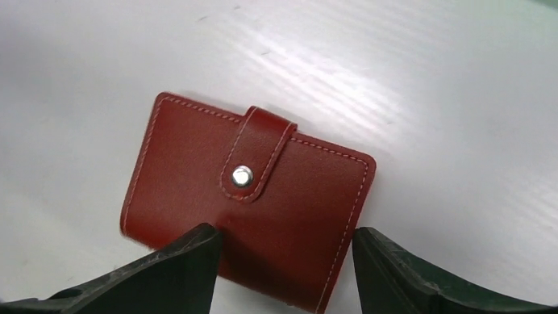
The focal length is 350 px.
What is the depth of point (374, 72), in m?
0.16
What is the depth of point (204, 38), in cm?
16.8
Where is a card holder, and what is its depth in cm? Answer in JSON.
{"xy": [232, 173], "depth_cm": 14.6}
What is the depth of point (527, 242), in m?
0.15
